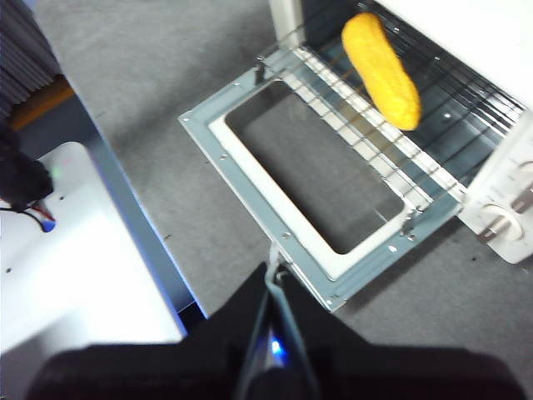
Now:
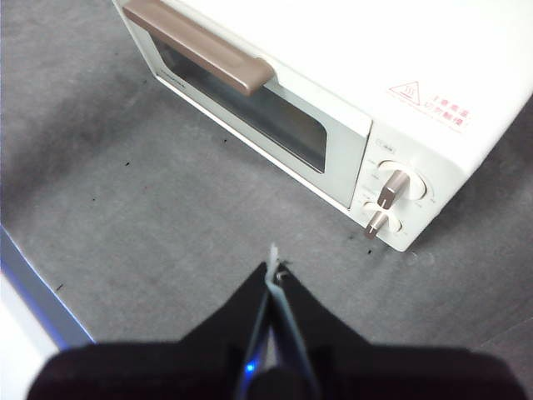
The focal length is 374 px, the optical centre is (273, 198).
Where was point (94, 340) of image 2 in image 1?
[191, 291]
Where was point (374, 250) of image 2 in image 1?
[479, 258]
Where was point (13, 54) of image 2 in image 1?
[150, 19]
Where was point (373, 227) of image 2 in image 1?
[492, 231]
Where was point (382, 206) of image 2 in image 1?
[515, 209]
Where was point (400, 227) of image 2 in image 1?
[522, 236]
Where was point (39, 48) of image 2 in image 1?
[173, 16]
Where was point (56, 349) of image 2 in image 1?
[158, 290]
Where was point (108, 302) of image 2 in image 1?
[208, 257]
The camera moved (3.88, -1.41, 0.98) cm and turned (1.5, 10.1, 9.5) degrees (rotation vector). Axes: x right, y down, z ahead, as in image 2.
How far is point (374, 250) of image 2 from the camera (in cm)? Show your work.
In image 1: (479, 258)
Lens distortion: small
Corrected for the turn = (479, 258) rotated by (-1.5, -10.1, -9.5) degrees = (408, 236)
Disparity in x = 408 - 374 = 34 px
Pixels from centre = 408 - 273 = 135 px
Depth = (focal length * move right - pixels from centre * move ahead) / disparity = (374 * 3.88 - 135 * 0.98) / 34 = (1451.12 - 132.3) / 34 = 1318.82 / 34 = 38.8 cm
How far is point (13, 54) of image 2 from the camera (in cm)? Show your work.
In image 1: (150, 19)
Lens distortion: small
Corrected for the turn = (150, 19) rotated by (-1.5, -10.1, -9.5) degrees = (44, 46)
Disparity in x = 44 - 13 = 31 px
Pixels from centre = 44 - 273 = -229 px
Depth = (focal length * move right - pixels from centre * move ahead) / disparity = (374 * 3.88 - (-229) * 0.98) / 31 = (1451.12 - (-224.42)) / 31 = 1675.54 / 31 = 54.0 cm
